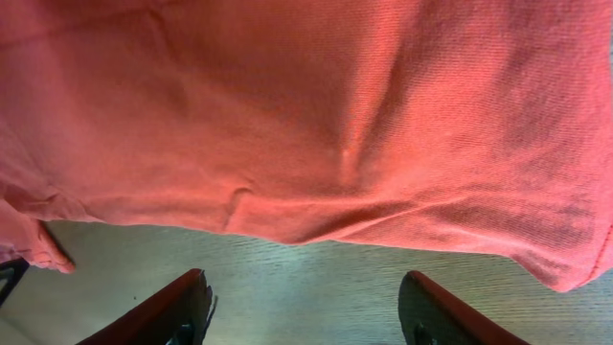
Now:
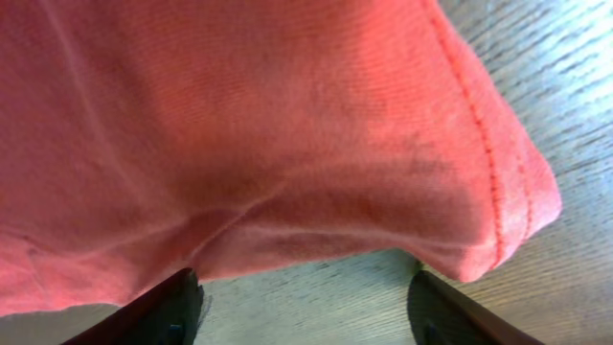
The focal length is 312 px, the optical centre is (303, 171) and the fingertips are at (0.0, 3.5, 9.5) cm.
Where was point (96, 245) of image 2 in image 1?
[300, 199]
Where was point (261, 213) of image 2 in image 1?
[434, 211]
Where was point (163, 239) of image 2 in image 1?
[352, 208]
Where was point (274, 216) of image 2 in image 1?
[444, 215]
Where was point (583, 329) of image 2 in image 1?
out of view
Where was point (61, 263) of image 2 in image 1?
[260, 203]
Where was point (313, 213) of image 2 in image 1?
[476, 220]
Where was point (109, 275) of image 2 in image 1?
[290, 221]
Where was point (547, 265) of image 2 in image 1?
[600, 300]
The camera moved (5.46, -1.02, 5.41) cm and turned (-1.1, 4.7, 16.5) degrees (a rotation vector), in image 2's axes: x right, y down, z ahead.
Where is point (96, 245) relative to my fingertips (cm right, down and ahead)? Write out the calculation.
Same point in image 1: (300, 199)
Lens distortion: small
With the camera's turn undone = (300, 199) rotated by (1.1, -4.7, -16.5) degrees = (282, 196)
Parallax in x = 282 − 96 = 186 px
Pixels from centre = 282 − 303 = -21 px
Depth = (focal length × move right − pixels from centre × move ahead) / parallax = (312 × 5.46 − (-21) × 5.41) / 186 = (1703.52 − (-113.61)) / 186 = 1817.13 / 186 = 9.8 cm
Right of the camera = (x − centre x) × depth / focal length = (96 − 303) × 9.8 / 312 = -6.5 cm
Down from the camera = (y − centre y) × depth / focal length = (245 − 171) × 9.8 / 312 = 2.3 cm
From the fingertips = (right, down, depth) − fingertips = (-6.5, 2.3, 9.8) − (0.0, 3.5, 9.5) = (-6.5, -1.2, 0.3) cm
Between the fingers? no
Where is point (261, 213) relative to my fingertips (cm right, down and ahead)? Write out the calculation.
Same point in image 1: (434, 211)
Lens distortion: small
With the camera's turn undone = (434, 211) rotated by (1.1, -4.7, -16.5) degrees = (410, 170)
Parallax in x = 410 − 261 = 149 px
Pixels from centre = 410 − 303 = 107 px
Depth = (focal length × move right − pixels from centre × move ahead) / parallax = (312 × 5.46 − 107 × 5.41) / 149 = (1703.52 − 578.87) / 149 = 1124.65 / 149 = 7.5 cm
Right of the camera = (x − centre x) × depth / focal length = (261 − 303) × 7.5 / 312 = -1.0 cm
Down from the camera = (y − centre y) × depth / focal length = (213 − 171) × 7.5 / 312 = 1.0 cm
From the fingertips = (right, down, depth) − fingertips = (-1.0, 1.0, 7.5) − (0.0, 3.5, 9.5) = (-1.0, -2.5, -2.0) cm
Between the fingers? no
